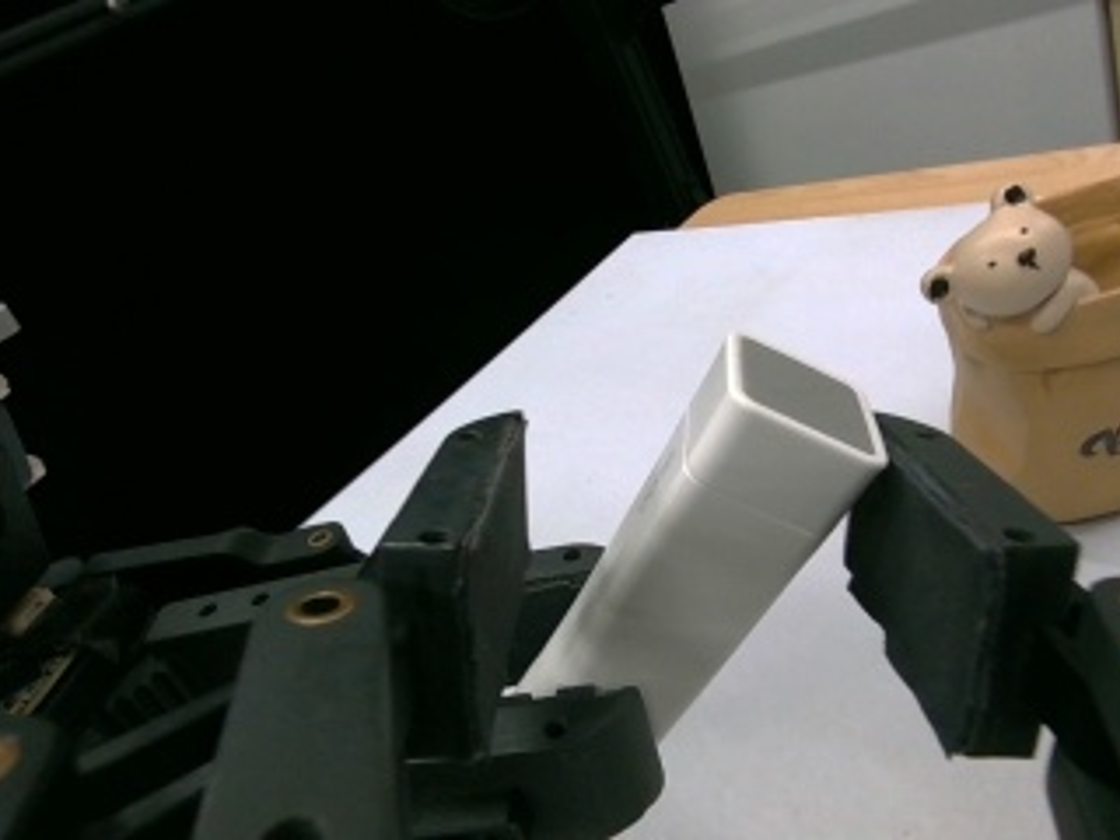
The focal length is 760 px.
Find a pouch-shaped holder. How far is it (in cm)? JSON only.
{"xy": [1111, 407], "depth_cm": 20.1}
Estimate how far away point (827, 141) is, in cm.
157.5
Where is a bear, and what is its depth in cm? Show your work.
Position in the image: (1006, 274)
Edges: (969, 235), (1058, 324)
Size in the image = sqrt((1058 - 969)^2 + (324 - 235)^2) = 126 px
Physical size ≈ 3.1 cm
Depth = focal length * physical size / size in the image = 760 * 3.1 / 126 = 18.7 cm
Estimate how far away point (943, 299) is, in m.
0.20
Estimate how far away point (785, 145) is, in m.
1.64
